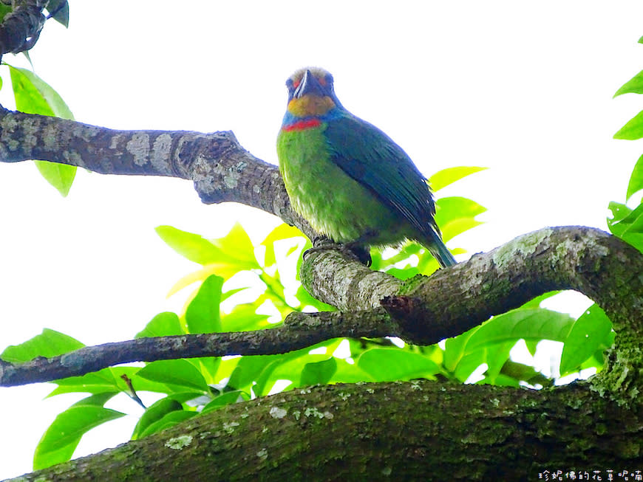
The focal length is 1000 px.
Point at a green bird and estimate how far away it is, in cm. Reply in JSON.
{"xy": [351, 173], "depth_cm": 69.9}
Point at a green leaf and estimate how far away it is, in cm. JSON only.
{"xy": [43, 105], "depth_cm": 68.9}
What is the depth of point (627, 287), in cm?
41.4
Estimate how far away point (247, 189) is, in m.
0.658
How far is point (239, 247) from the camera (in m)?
0.577
